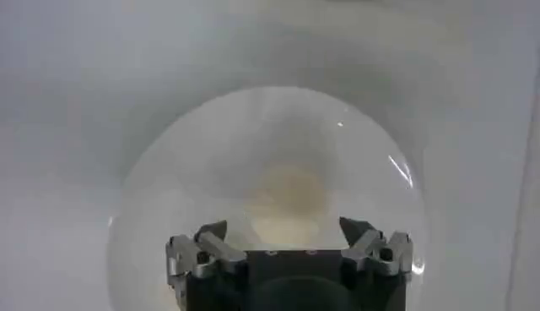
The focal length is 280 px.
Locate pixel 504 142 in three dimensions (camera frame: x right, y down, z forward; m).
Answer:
(0.282, -0.021, 0.329)

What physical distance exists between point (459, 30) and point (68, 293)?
48.3 cm

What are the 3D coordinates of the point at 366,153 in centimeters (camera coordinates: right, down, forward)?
(9.9, -0.6, 28.9)

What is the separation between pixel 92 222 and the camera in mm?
246

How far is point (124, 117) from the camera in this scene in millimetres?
248

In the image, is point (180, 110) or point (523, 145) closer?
point (180, 110)

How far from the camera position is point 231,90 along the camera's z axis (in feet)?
0.87

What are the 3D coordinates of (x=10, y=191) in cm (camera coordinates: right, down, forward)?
(-22.5, 2.7, 23.4)

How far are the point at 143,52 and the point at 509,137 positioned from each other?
0.42 m

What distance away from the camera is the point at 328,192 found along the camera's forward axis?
285 millimetres

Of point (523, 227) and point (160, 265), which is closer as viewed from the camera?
point (160, 265)

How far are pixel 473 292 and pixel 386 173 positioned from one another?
19.4 centimetres

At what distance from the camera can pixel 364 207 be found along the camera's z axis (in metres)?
0.29

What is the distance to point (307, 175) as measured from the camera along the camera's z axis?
0.28 meters

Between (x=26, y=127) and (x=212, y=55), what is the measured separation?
17.3 centimetres

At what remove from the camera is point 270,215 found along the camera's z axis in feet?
0.90

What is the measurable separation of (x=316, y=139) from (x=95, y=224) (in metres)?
0.22

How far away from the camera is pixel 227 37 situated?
0.865 ft

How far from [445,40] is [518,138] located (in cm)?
15.3

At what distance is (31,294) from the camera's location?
9.42 inches

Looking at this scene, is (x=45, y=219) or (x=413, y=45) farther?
(x=413, y=45)
